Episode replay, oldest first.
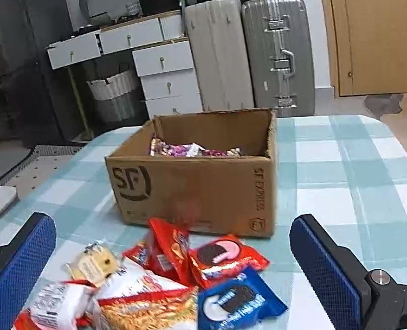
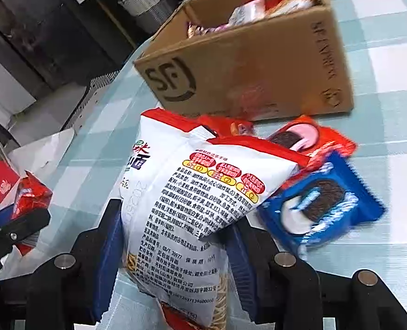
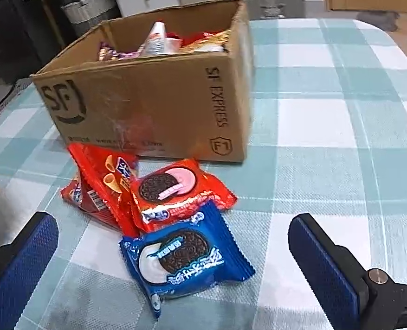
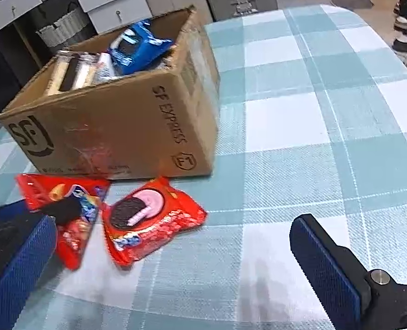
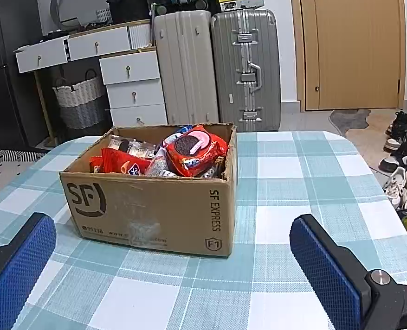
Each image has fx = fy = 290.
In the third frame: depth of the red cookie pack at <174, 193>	0.216 metres
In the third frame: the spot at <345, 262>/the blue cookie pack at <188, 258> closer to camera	the spot at <345, 262>
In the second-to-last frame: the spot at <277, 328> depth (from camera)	0.159 metres
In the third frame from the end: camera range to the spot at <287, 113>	0.297 metres
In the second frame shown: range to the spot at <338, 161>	0.199 metres
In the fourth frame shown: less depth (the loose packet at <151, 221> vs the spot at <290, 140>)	the loose packet at <151, 221>
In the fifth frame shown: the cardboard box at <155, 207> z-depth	0.310 metres
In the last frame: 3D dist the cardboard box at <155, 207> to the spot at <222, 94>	1.392 metres
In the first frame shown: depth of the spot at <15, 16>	1.537 metres
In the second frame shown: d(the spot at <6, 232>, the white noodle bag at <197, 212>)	0.168 metres
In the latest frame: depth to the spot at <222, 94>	1.617 metres
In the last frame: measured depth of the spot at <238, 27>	1.417 metres
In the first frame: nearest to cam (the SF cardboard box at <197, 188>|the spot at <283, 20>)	the SF cardboard box at <197, 188>
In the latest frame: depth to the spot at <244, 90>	1.592 metres
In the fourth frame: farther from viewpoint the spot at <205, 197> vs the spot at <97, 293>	the spot at <205, 197>
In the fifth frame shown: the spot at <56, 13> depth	1.784 metres
